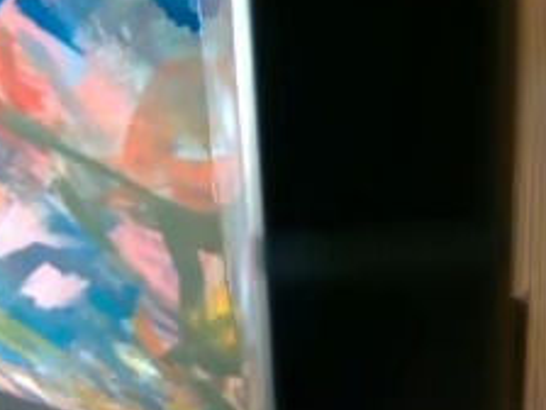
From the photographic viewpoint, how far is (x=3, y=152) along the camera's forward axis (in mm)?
1083

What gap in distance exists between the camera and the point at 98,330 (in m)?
1.375

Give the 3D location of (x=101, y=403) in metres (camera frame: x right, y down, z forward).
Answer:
(-0.347, 0.403, 1.573)

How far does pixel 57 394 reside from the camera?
1.589 meters

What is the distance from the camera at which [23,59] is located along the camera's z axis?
949mm

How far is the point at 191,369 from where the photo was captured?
55.18 inches

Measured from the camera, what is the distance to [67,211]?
114.8cm

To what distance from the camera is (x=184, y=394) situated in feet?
4.838

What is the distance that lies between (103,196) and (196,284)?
0.675ft

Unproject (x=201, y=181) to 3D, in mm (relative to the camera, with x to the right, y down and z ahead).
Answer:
(-93, -27, 1039)

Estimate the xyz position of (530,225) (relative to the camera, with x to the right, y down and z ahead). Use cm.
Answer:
(16.6, 1.4, 50.9)

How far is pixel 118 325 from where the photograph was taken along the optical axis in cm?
135.4

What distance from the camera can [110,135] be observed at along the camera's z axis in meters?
1.010
